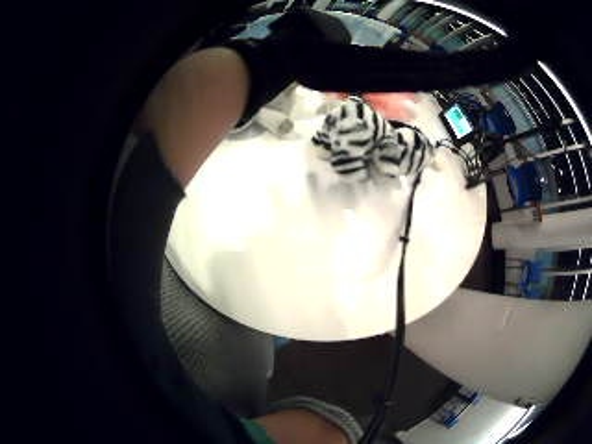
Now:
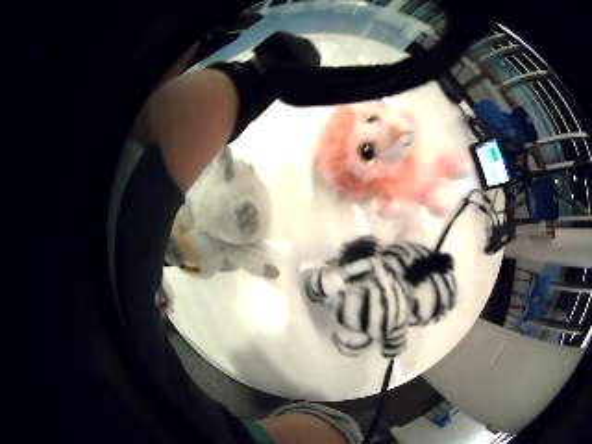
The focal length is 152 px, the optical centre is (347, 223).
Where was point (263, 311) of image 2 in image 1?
[271, 170]
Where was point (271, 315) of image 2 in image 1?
[277, 173]
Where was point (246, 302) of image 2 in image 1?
[257, 163]
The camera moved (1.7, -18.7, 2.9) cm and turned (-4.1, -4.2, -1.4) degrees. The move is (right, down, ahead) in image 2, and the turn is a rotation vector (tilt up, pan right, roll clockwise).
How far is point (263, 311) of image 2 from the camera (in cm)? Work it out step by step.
In image 1: (271, 170)
Lens distortion: too large to triangulate
Depth by eye ≈ 14.3 cm
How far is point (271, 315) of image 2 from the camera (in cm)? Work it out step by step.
In image 1: (277, 173)
Lens distortion: too large to triangulate
Depth by eye ≈ 14.4 cm
